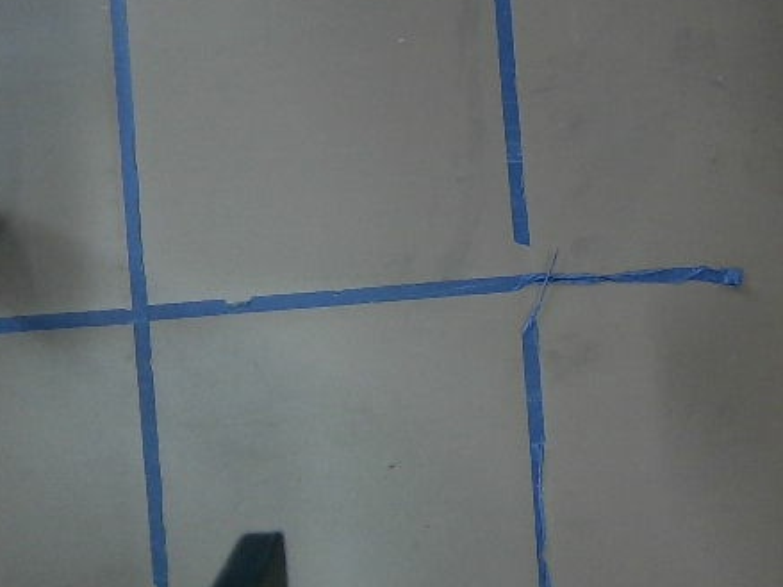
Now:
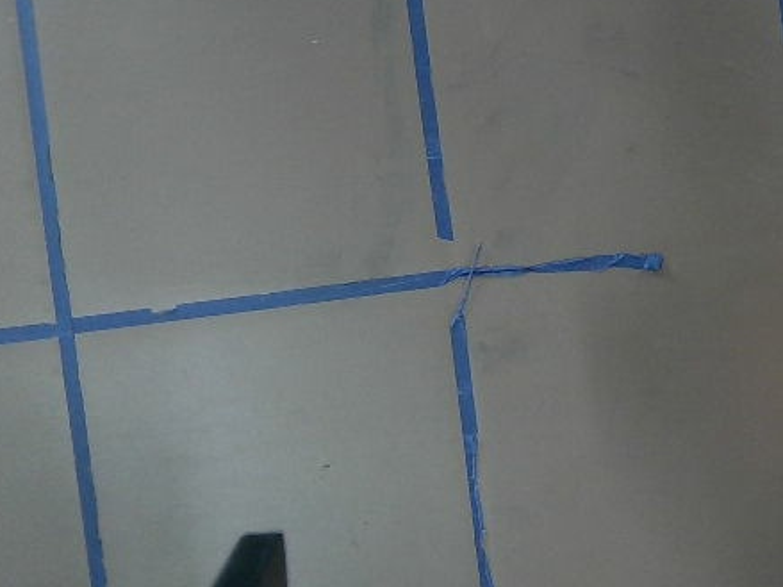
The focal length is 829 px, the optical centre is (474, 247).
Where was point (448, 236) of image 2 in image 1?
[525, 241]
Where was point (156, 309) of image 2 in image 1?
[230, 300]
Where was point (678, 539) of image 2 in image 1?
[745, 562]
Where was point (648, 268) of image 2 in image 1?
[727, 283]
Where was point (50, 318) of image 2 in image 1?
[127, 304]
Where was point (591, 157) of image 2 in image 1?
[674, 168]
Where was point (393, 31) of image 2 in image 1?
[479, 32]
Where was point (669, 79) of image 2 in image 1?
[758, 91]
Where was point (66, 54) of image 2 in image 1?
[155, 43]
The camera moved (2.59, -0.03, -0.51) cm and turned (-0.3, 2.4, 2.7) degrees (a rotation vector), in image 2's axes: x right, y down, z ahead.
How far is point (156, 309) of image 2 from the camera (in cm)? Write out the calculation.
Match in image 1: (230, 300)
Lens distortion: small
With the camera's turn undone = (230, 300) rotated by (0.3, -2.4, -2.7) degrees = (195, 309)
Parallax in x = 195 − 156 = 39 px
Pixels from centre = 195 − 474 = -279 px
Depth = (focal length × move right − pixels from centre × move ahead) / parallax = (829 × 2.59 − (-279) × (-0.51)) / 39 = (2147.11 − 142.29) / 39 = 2004.82 / 39 = 51.4 cm
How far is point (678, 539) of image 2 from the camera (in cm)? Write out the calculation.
Match in image 1: (745, 562)
Lens distortion: small
With the camera's turn undone = (745, 562) rotated by (0.3, -2.4, -2.7) degrees = (721, 541)
Parallax in x = 721 − 678 = 43 px
Pixels from centre = 721 − 474 = 247 px
Depth = (focal length × move right − pixels from centre × move ahead) / parallax = (829 × 2.59 − 247 × (-0.51)) / 43 = (2147.11 − (-125.97)) / 43 = 2273.08 / 43 = 52.9 cm
